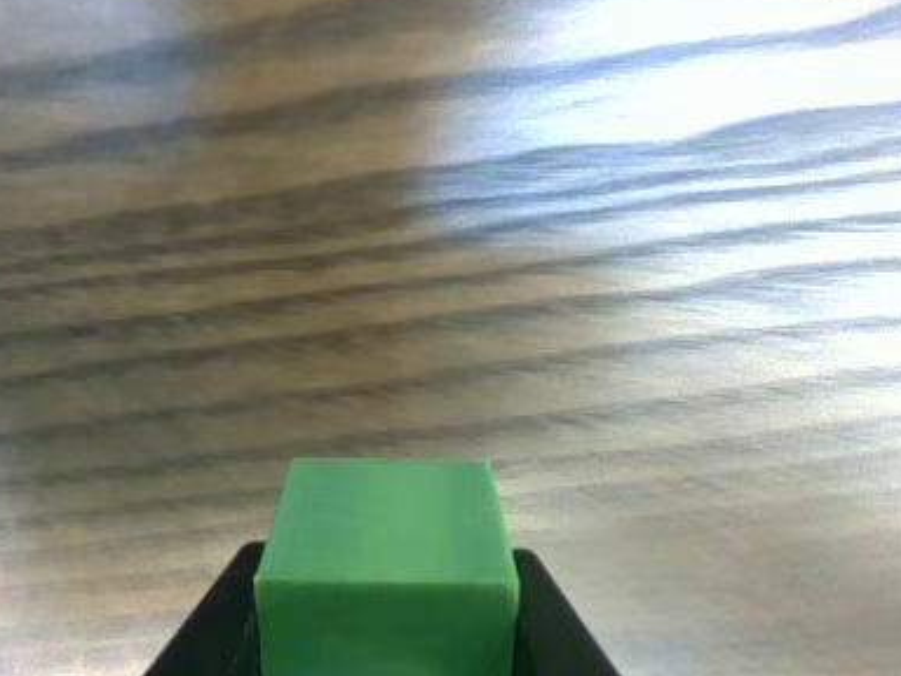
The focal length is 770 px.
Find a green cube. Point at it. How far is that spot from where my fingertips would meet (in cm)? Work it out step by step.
Where the fingertips would meet: at (386, 594), depth ≈ 9.9 cm
Green cube: at (390, 573), depth ≈ 7.5 cm
Ahead = object depth - fingertip depth = 7.5 - 9.9 = -2.4 cm
Right of the fingertips ≈ 0.0 cm
Down from the fingertips ≈ -1.0 cm
Straight-line distance = √(ahead² + right² + down²) = √((-2.4)² + 0.0² + (-1.0)²) = 2.6 cm
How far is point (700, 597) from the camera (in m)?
0.142
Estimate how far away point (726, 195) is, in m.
0.118
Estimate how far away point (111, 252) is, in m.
0.113
